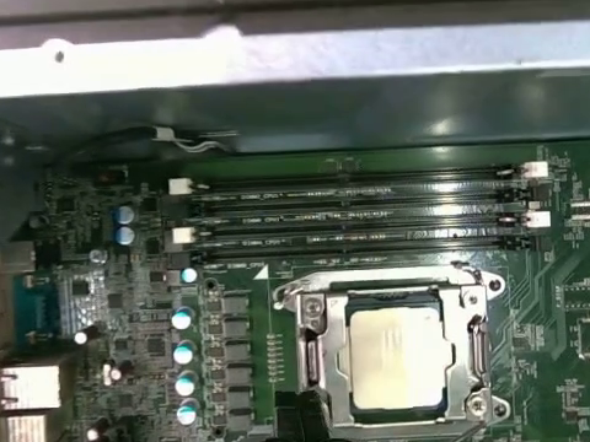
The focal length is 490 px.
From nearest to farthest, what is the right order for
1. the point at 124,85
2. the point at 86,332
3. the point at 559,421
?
1. the point at 124,85
2. the point at 86,332
3. the point at 559,421

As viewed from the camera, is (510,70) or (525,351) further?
(525,351)

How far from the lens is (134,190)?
0.21 meters

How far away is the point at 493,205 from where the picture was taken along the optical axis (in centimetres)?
21.7

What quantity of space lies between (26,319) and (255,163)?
11.9 cm

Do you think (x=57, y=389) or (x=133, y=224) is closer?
(x=57, y=389)

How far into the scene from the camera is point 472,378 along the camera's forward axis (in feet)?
0.71

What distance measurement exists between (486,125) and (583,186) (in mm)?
69

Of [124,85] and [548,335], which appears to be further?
[548,335]

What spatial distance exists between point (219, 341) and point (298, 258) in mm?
51

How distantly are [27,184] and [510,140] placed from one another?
192 mm

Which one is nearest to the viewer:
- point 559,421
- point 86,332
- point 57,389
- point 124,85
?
point 124,85

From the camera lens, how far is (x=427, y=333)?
0.21 m

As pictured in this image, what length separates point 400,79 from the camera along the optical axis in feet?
0.23

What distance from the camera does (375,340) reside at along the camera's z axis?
0.21m

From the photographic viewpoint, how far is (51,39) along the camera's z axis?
66mm

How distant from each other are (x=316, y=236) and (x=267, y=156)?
41 mm

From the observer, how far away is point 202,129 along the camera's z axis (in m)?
0.17

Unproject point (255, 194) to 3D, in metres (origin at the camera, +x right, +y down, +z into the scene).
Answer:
(-0.018, -0.012, 0.213)

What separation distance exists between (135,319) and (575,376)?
19.8cm

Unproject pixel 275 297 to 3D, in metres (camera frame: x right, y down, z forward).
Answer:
(-0.009, 0.034, 0.215)

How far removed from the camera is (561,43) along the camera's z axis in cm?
7.0

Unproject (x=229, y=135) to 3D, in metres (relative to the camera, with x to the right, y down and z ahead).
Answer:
(-0.026, -0.033, 0.188)
